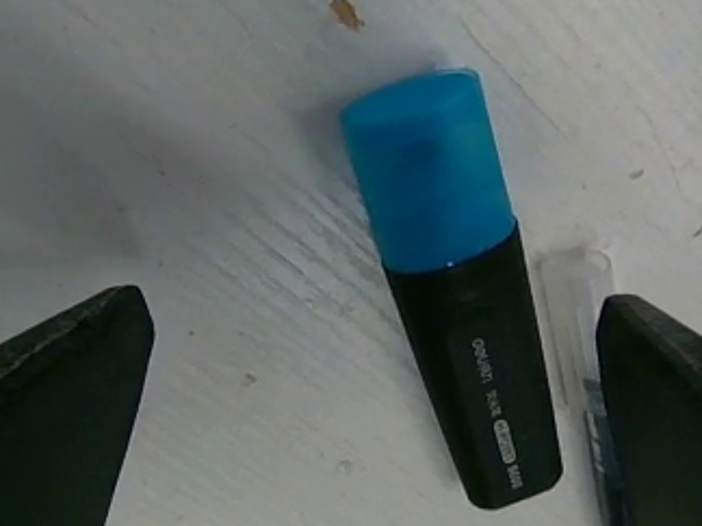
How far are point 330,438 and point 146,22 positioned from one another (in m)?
0.10

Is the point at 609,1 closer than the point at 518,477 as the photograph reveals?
Yes

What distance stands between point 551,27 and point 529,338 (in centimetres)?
6.3

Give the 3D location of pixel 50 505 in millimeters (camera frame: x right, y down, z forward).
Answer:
(-38, 31, 112)

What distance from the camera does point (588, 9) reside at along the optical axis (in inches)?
6.13

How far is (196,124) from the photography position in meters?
0.15

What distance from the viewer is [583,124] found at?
0.17 m

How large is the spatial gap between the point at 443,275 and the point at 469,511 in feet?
0.27

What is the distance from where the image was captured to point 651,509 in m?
0.12

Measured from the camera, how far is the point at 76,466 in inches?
4.76

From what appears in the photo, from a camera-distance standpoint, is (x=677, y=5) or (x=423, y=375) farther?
(x=423, y=375)

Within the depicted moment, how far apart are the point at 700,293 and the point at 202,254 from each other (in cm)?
11.3

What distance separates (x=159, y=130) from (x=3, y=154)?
0.089ft

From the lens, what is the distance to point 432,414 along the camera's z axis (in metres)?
0.20

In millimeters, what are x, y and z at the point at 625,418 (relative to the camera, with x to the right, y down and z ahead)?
(42, 24, 129)

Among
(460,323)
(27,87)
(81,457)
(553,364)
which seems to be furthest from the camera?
(553,364)

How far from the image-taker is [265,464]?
19.7 centimetres

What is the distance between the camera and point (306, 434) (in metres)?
0.19

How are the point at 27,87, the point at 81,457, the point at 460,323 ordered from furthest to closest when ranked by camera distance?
the point at 460,323 → the point at 27,87 → the point at 81,457

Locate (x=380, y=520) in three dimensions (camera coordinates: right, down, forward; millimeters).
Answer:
(7, 63, 211)

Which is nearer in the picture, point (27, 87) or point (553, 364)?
point (27, 87)

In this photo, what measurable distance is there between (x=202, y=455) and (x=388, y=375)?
0.04 metres

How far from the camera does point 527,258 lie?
181 millimetres
